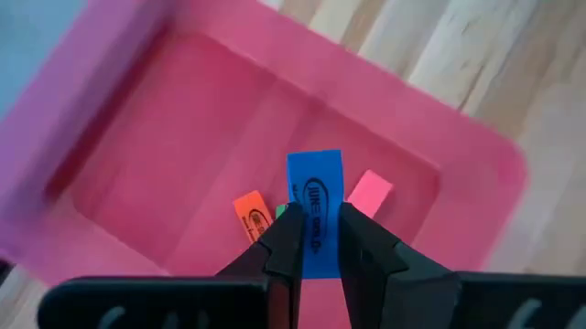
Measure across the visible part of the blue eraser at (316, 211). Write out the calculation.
True size ~ 4.2 cm
Opposite edges: (314, 151), (320, 278)
Size in the image = sqrt((320 - 314)**2 + (278 - 151)**2) = 127 px
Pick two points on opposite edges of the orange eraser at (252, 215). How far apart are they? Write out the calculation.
True size ~ 2.1 cm
Opposite edges: (242, 222), (267, 208)
Size in the image = sqrt((267 - 242)**2 + (222 - 208)**2) = 29 px
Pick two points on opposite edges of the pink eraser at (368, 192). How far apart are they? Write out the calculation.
True size ~ 2.1 cm
Opposite edges: (357, 185), (382, 202)
Size in the image = sqrt((382 - 357)**2 + (202 - 185)**2) = 30 px
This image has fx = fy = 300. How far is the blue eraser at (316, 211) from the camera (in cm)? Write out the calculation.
Distance = focal length * true size / size in the image = 300 * 4.2 / 127 = 9.9 cm
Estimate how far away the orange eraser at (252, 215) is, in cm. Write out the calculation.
Distance = focal length * true size / size in the image = 300 * 2.1 / 29 = 21.7 cm
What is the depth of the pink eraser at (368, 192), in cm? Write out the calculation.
Distance = focal length * true size / size in the image = 300 * 2.1 / 30 = 21.0 cm
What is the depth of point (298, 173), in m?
0.100
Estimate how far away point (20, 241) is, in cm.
16.3
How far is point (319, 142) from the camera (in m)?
0.223
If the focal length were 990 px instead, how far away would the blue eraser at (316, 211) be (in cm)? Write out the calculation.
Distance = focal length * true size / size in the image = 990 * 4.2 / 127 = 32.7 cm
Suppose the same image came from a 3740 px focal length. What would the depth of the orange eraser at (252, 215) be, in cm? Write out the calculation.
Distance = focal length * true size / size in the image = 3740 * 2.1 / 29 = 270.8 cm
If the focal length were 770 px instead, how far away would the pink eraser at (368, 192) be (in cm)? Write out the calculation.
Distance = focal length * true size / size in the image = 770 * 2.1 / 30 = 53.9 cm
